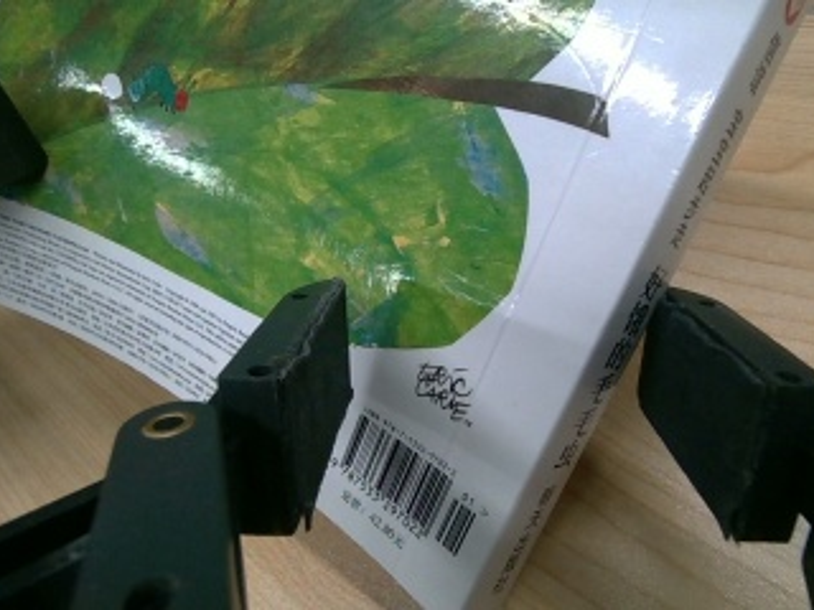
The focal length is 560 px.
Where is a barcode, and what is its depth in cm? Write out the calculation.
Pixel: (400, 476)
Edge pixels: (351, 436), (439, 509)
Span in pixels = sqrt((439 - 351)^2 + (509 - 436)^2) = 114 px
Physical span: about 2.0 cm
Depth = focal length * physical span / span in pixels = 560 * 2.0 / 114 = 9.8 cm
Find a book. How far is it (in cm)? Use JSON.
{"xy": [459, 153], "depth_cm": 8.8}
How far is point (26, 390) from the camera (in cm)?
19.9
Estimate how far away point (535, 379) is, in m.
0.083
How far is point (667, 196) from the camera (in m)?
0.075
